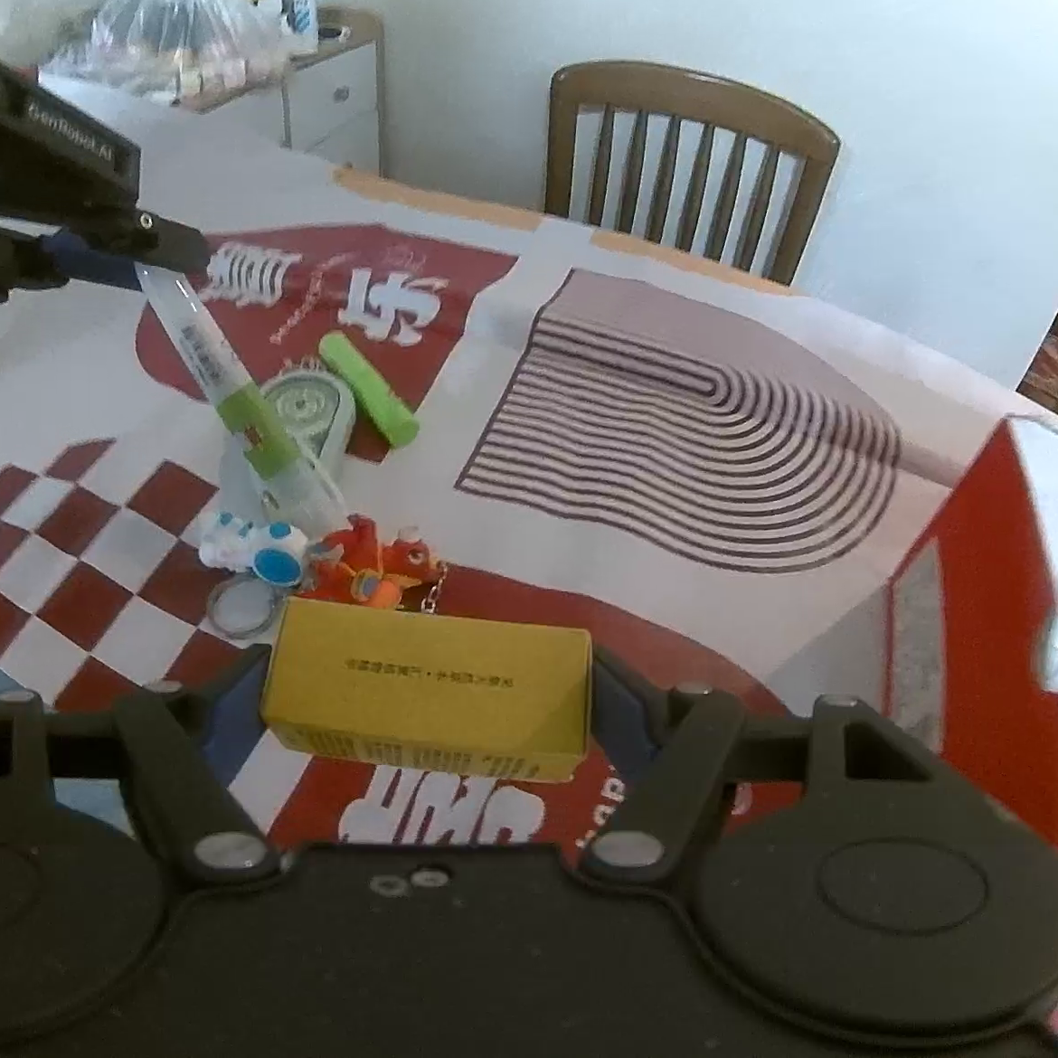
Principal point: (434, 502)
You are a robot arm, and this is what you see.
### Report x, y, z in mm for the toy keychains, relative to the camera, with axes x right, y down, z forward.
(-45, 23, 253)

